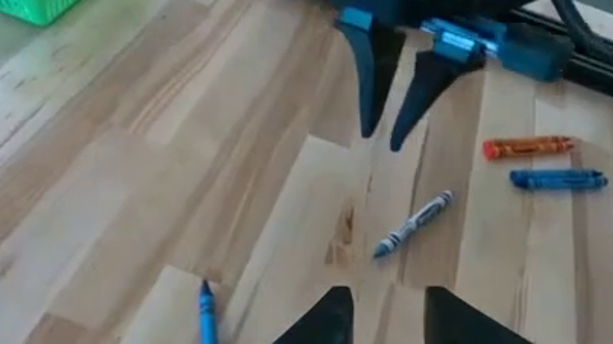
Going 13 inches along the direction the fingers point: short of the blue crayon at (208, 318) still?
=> no
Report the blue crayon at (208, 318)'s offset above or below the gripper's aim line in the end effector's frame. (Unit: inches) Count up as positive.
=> -3.4
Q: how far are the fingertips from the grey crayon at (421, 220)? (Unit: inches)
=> 9.7
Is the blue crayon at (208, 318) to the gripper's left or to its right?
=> left
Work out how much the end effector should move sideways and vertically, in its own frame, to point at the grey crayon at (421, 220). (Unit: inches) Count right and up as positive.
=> [1.6, -2.4]
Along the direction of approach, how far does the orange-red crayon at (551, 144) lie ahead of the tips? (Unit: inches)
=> 13.2
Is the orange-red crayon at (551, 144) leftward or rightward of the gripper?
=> right
